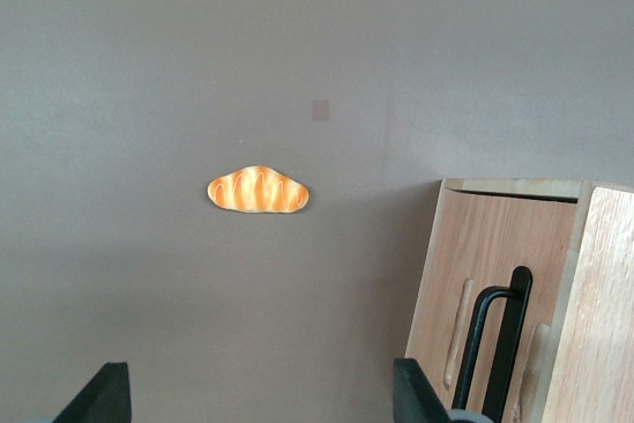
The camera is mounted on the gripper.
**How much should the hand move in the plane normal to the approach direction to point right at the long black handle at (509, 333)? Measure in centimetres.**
In the end effector's frame, pointing the fingers straight at the long black handle at (509, 333) calls for a shift of 19.5 cm right and 9.0 cm down.

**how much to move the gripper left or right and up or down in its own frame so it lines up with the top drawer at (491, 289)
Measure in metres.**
The in-plane displacement from the gripper axis to the top drawer at (491, 289) amounts to 0.180 m right and 0.054 m down.

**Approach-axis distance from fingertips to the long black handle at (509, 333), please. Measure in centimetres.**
Close to 19.6 cm.

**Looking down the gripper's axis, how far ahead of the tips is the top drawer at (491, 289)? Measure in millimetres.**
It's 203 mm.

